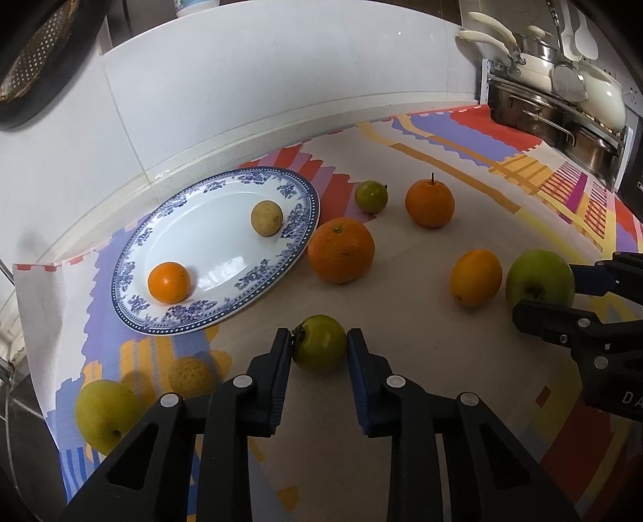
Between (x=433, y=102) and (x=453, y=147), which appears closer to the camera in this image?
(x=453, y=147)

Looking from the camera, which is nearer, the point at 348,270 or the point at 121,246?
the point at 348,270

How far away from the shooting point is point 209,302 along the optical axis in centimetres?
14.9

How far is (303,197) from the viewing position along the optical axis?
0.207m

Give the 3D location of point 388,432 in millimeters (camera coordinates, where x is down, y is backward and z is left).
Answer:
(51, -65, -22)

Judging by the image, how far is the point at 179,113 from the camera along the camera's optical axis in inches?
8.49

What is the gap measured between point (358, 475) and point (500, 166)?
1.194 feet

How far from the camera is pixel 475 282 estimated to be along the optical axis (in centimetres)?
11.5

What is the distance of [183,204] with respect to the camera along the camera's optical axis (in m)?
0.252

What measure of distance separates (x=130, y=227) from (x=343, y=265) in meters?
0.282

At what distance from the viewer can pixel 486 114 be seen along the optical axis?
39.0 centimetres

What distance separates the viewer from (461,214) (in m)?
0.186

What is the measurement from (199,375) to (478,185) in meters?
0.295

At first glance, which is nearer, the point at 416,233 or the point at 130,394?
the point at 130,394

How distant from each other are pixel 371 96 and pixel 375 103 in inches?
0.52

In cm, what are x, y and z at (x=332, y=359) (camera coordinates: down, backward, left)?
(4.0, -10.9, -0.7)

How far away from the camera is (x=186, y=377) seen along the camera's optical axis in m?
0.104
